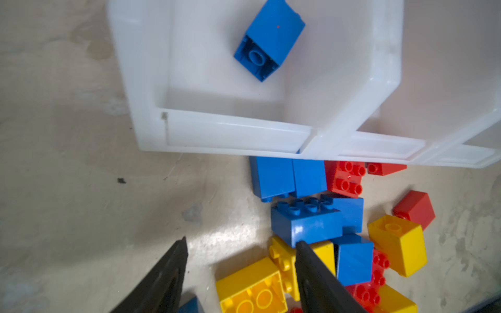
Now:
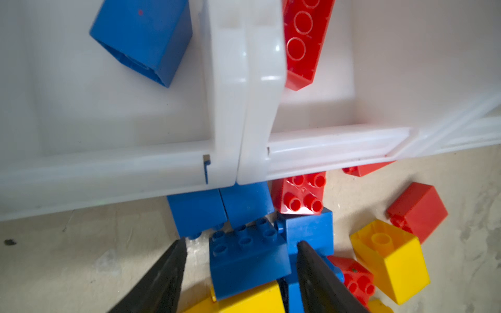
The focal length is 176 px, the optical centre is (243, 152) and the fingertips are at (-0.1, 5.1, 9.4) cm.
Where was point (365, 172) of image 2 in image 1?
[388, 172]
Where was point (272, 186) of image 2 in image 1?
[328, 168]
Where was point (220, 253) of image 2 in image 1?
[295, 212]
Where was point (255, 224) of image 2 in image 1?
[309, 199]
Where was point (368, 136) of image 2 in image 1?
[402, 140]
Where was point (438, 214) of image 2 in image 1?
[429, 215]
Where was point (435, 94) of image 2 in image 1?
[443, 120]
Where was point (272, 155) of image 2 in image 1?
[351, 138]
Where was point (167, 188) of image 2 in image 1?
[267, 150]
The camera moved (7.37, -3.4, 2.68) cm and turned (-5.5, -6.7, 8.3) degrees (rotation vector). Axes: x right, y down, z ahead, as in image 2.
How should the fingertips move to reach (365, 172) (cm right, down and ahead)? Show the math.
Match in image 1: (388, 172)
Lens distortion: small
With the camera's turn undone = (388, 172) rotated by (5.5, 6.7, -8.3) degrees = (427, 131)
Disparity in x = 427 - 365 = 62 px
Pixels from centre = 427 - 243 = 184 px
Depth = (focal length * move right - pixels from centre * move ahead) / disparity = (176 * 7.37 - 184 * 2.68) / 62 = (1297.12 - 493.12) / 62 = 804 / 62 = 13.0 cm
Right of the camera = (x - centre x) * depth / focal length = (365 - 243) * 13.0 / 176 = 9.0 cm
Down from the camera = (y - centre y) * depth / focal length = (172 - 152) * 13.0 / 176 = 1.5 cm
Offset = (right, down, depth) - fingertips = (9.0, 1.5, 13.0) - (-0.1, 5.1, 9.4) = (9.1, -3.6, 3.6) cm
Would the fingertips close on that exact spot? no
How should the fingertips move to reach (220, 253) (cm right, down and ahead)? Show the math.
Match in image 1: (295, 212)
Lens distortion: small
With the camera's turn undone = (295, 212) rotated by (5.5, 6.7, -8.3) degrees = (324, 186)
Disparity in x = 324 - 220 = 104 px
Pixels from centre = 324 - 243 = 81 px
Depth = (focal length * move right - pixels from centre * move ahead) / disparity = (176 * 7.37 - 81 * 2.68) / 104 = (1297.12 - 217.08) / 104 = 1080.04 / 104 = 10.4 cm
Right of the camera: about -1.3 cm
Down from the camera: about 5.6 cm
Offset = (right, down, depth) - fingertips = (-1.3, 5.6, 10.4) - (-0.1, 5.1, 9.4) = (-1.2, 0.5, 1.0) cm
Would the fingertips close on that exact spot? maybe
